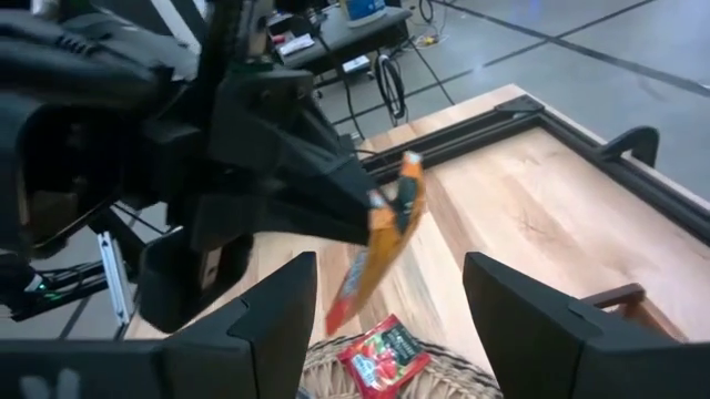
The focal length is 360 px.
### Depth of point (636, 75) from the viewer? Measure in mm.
1983

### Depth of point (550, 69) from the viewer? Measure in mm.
2343

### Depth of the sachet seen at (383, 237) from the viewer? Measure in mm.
122

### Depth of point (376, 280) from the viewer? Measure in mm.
129

